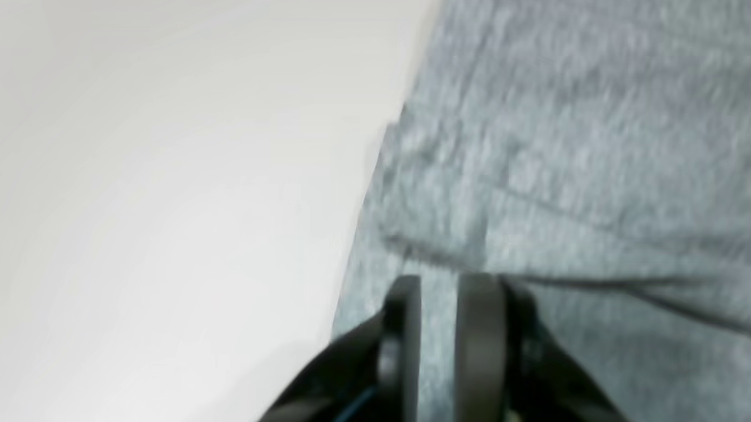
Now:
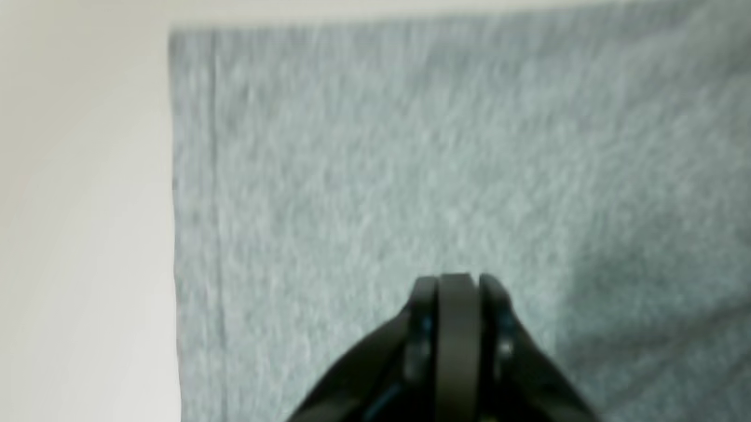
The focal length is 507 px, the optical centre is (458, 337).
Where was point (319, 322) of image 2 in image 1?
hidden
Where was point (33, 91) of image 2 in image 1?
out of view
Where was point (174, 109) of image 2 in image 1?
[400, 84]
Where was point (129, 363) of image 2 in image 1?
[259, 359]
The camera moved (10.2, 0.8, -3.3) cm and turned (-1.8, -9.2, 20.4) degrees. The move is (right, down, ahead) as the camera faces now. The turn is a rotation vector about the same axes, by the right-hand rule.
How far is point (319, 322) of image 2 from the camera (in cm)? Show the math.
In image 1: hidden, so can't triangulate
Depth ≈ 20.7 cm
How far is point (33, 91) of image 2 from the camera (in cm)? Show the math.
In image 1: out of view, so can't triangulate
Depth ≈ 22.8 cm
